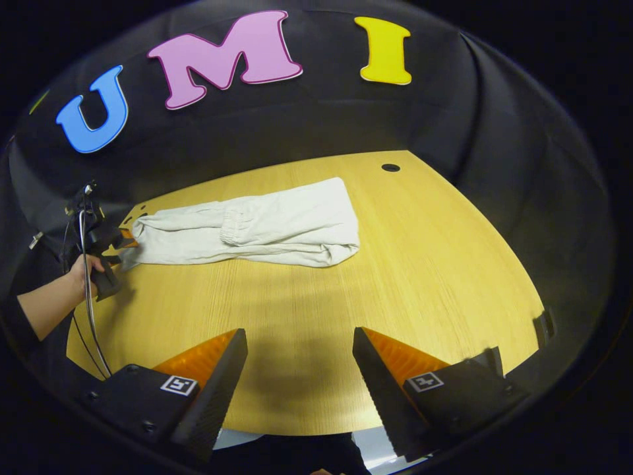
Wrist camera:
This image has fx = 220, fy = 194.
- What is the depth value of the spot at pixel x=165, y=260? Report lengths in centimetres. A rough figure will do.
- about 40 cm
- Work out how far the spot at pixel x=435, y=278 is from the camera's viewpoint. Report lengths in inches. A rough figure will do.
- about 12 in
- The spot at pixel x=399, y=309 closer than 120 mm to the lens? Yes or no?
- no
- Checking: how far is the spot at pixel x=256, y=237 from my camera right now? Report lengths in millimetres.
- about 388 mm
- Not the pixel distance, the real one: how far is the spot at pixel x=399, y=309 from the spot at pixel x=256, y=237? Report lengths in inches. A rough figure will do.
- about 11 in
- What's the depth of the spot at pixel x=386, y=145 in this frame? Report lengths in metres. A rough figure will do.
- about 0.65 m
